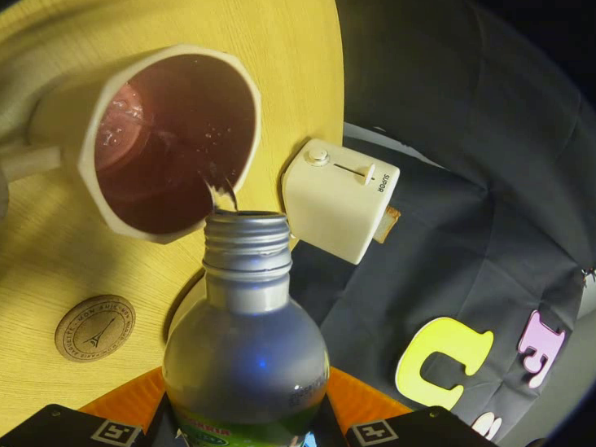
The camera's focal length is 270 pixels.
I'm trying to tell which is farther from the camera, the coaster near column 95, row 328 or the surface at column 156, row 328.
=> surface at column 156, row 328
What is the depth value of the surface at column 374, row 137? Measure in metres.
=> 1.064
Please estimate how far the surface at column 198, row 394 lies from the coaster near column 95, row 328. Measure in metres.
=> 0.215
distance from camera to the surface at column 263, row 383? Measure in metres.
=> 0.070
